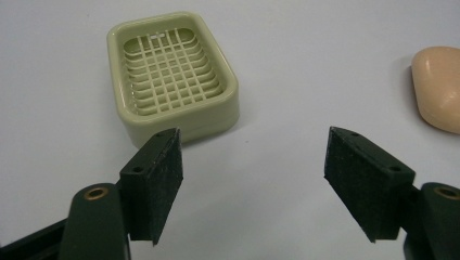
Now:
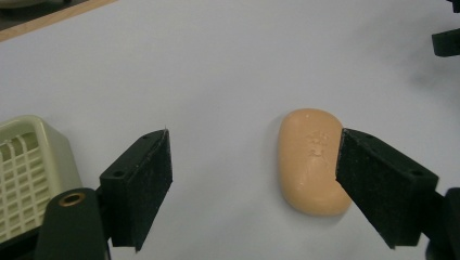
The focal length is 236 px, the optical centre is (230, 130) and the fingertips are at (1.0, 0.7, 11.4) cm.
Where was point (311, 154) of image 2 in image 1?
[454, 76]
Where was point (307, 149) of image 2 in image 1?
[449, 73]
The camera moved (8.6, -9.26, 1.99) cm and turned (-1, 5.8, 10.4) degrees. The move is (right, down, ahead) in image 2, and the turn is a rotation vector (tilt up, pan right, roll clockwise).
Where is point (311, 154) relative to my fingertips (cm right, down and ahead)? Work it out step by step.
Same point in image 1: (454, 76)
Lens distortion: small
With the camera's turn undone = (454, 76) rotated by (1, -5.8, -10.4) degrees = (401, 42)
Disparity in y = 42 - 154 = -112 px
Pixels from centre = 42 - 130 = -88 px
Depth = (focal length * move down - pixels from centre * move ahead) / disparity = (236 * (-9.26) - (-88) * 1.99) / (-112) = (-2185.36 - (-175.12)) / (-112) = -2010.24 / (-112) = 17.9 cm
Right of the camera = (x - centre x) * depth / focal length = (311 - 230) * 17.9 / 236 = 6.1 cm
Down from the camera = (y - centre y) * depth / focal length = (154 - 130) * 17.9 / 236 = 1.8 cm
From the fingertips = (right, down, depth) - fingertips = (6.1, 1.8, 17.9) - (1.0, 0.7, 11.4) = (5.1, 1.1, 6.5) cm
Between the fingers? no
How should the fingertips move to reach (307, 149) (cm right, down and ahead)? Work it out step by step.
Same point in image 1: (449, 73)
Lens distortion: small
With the camera's turn undone = (449, 73) rotated by (1, -5.8, -10.4) degrees = (397, 40)
Disparity in y = 40 - 149 = -109 px
Pixels from centre = 40 - 130 = -90 px
Depth = (focal length * move down - pixels from centre * move ahead) / disparity = (236 * (-9.26) - (-90) * 1.99) / (-109) = (-2185.36 - (-179.1)) / (-109) = -2006.26 / (-109) = 18.4 cm
Right of the camera = (x - centre x) * depth / focal length = (307 - 230) * 18.4 / 236 = 6.0 cm
Down from the camera = (y - centre y) * depth / focal length = (149 - 130) * 18.4 / 236 = 1.5 cm
From the fingertips = (right, down, depth) - fingertips = (6.0, 1.5, 18.4) - (1.0, 0.7, 11.4) = (5.0, 0.8, 7.0) cm
Between the fingers? no
